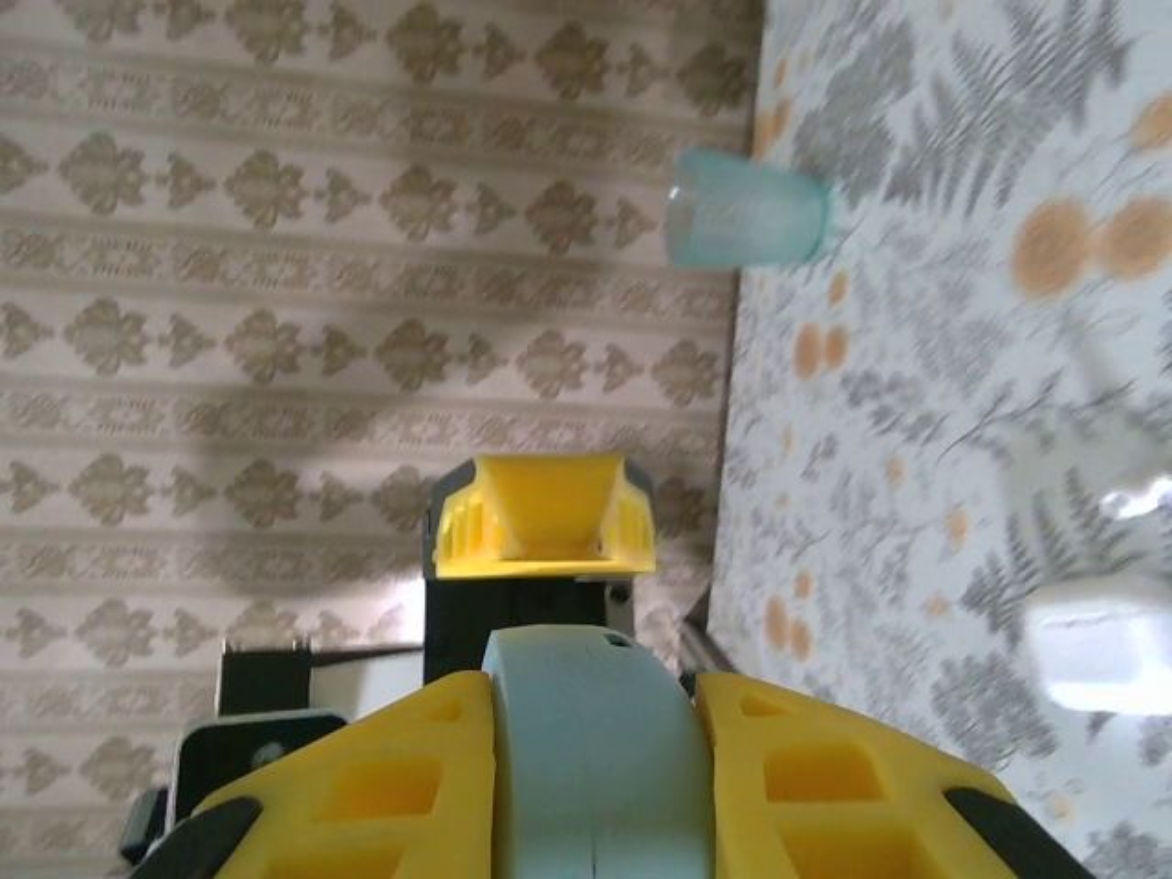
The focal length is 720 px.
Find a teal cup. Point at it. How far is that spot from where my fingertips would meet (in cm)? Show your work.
Where the fingertips would meet: at (600, 711), depth ≈ 9.3 cm
Teal cup: at (738, 211), depth ≈ 46.1 cm
Forward = object depth - fingertip depth = 46.1 - 9.3 = 36.8 cm
Right of the fingertips ≈ 9.4 cm
Down from the fingertips ≈ -18.3 cm
Distance = √(forward² + right² + down²) = √(36.8² + 9.4² + (-18.3)²) = 42.2 cm
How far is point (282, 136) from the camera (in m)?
0.642
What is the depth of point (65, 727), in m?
0.691
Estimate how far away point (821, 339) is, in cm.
48.9
